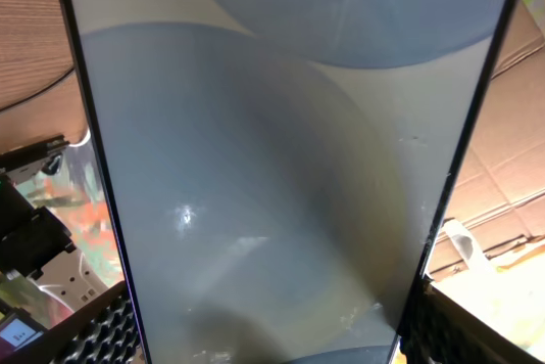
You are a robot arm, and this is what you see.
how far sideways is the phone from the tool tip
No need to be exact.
right 6 mm
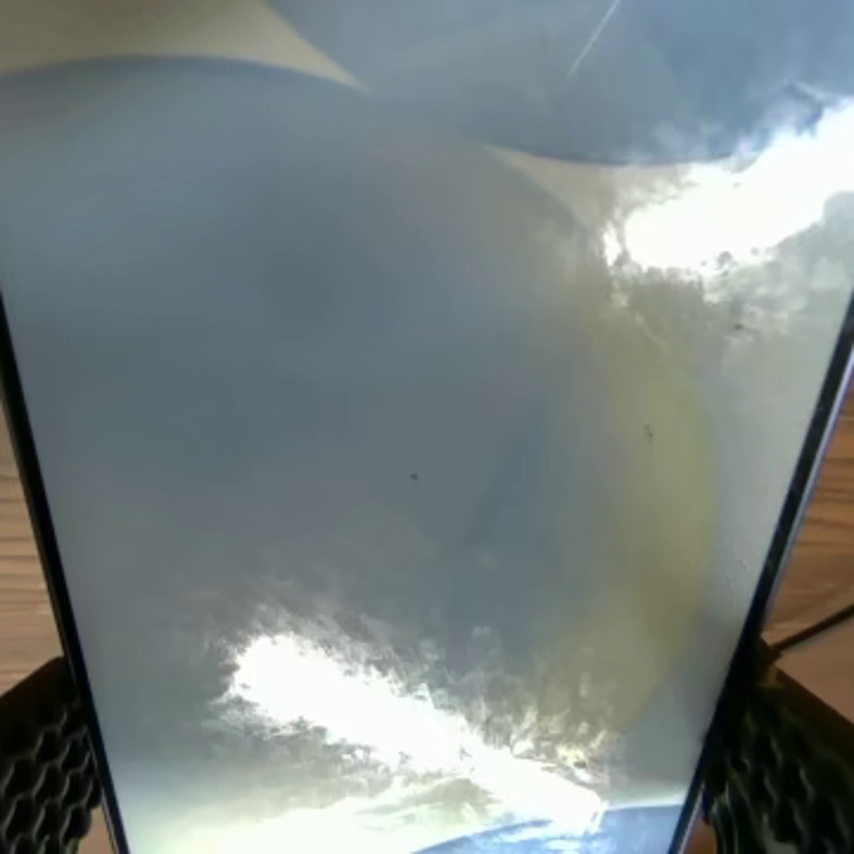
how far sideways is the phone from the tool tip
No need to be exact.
right 6 mm
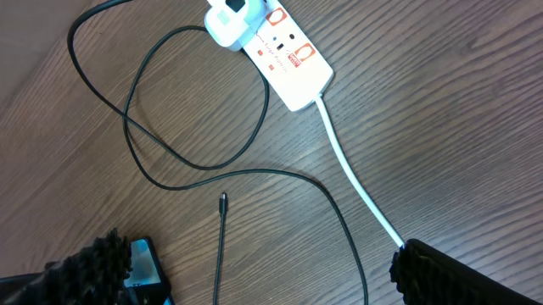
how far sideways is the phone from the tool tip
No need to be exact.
left 170 mm
